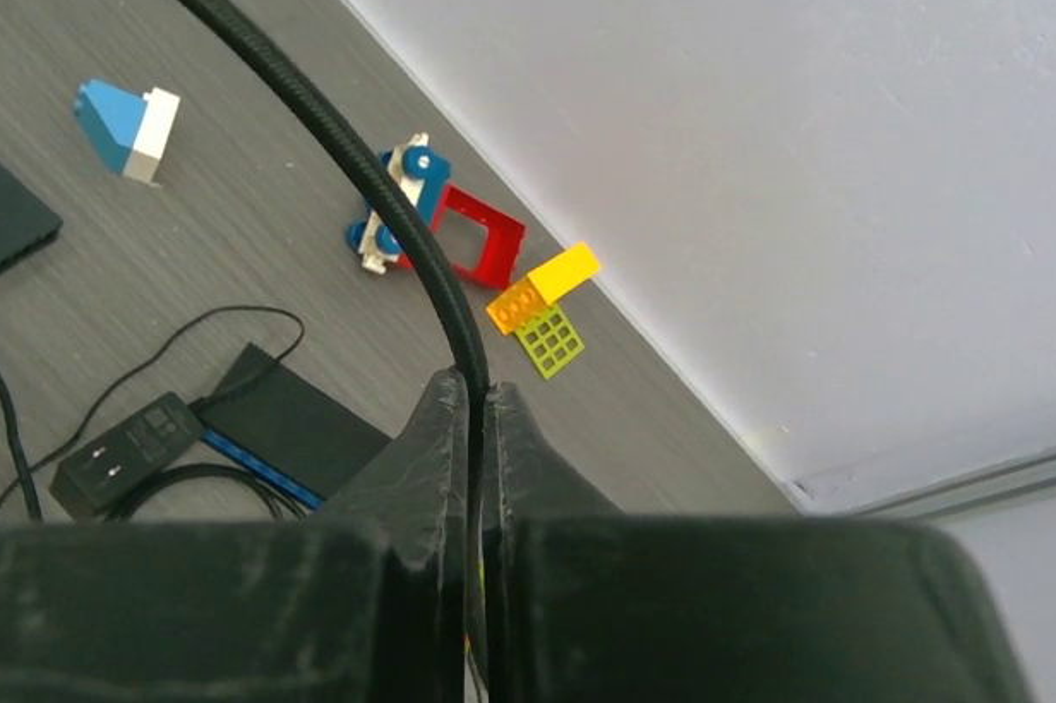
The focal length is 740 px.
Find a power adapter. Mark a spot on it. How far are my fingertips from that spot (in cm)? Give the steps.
Where the fingertips would meet: at (478, 394), depth ≈ 14.9 cm
Power adapter: at (100, 474), depth ≈ 38.6 cm
Forward = object depth - fingertip depth = 38.6 - 14.9 = 23.7 cm
Right of the fingertips ≈ -20.3 cm
Down from the fingertips ≈ 7.1 cm
Total distance = sqrt(forward^2 + right^2 + down^2) = sqrt(23.7^2 + (-20.3)^2 + 7.1^2) = 32.0 cm
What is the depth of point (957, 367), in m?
0.68
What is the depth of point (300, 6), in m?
0.73
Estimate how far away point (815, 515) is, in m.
0.82
